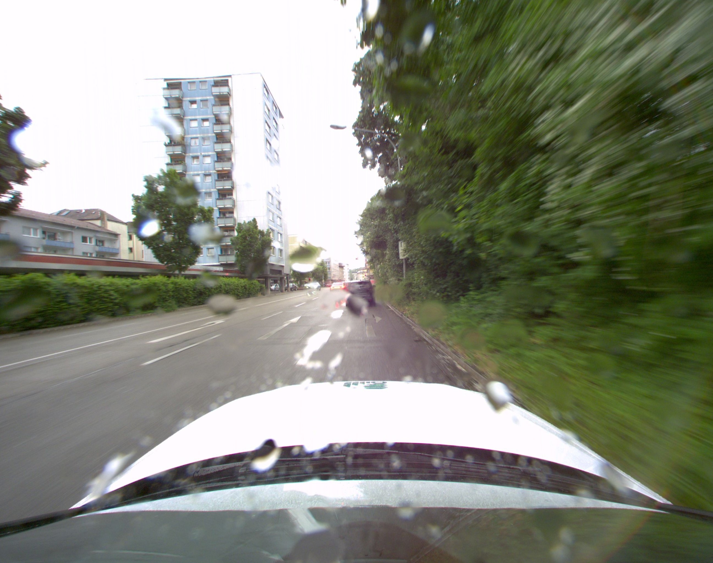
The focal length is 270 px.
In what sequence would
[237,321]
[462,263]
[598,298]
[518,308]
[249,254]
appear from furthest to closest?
[249,254] → [237,321] → [462,263] → [518,308] → [598,298]

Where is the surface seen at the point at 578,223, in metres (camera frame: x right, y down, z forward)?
(1.80, -0.46, 2.21)

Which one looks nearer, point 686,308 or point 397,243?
point 686,308

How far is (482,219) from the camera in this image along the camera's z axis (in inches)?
181

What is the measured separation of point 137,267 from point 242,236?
12.7 m

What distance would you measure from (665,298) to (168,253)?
1031 inches

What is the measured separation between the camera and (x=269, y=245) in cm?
3541

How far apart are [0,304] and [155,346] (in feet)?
29.1

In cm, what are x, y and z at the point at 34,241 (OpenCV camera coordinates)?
(-4744, -547, 3874)

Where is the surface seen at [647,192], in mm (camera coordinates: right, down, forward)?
(2062, -624, 1922)

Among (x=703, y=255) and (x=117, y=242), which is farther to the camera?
(x=117, y=242)

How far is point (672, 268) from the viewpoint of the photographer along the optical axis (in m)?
2.14

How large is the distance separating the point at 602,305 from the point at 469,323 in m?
2.71

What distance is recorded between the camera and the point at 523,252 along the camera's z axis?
13.0ft

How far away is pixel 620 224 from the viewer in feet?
7.02

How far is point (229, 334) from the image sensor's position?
26.6 ft

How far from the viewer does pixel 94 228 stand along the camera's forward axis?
47.4m

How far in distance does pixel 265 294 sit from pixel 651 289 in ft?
129

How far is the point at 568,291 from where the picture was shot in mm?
3077

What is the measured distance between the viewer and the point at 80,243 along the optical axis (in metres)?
45.1

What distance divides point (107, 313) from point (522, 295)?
1962 cm

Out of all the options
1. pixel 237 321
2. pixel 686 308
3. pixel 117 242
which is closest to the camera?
pixel 686 308

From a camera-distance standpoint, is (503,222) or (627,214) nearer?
(627,214)
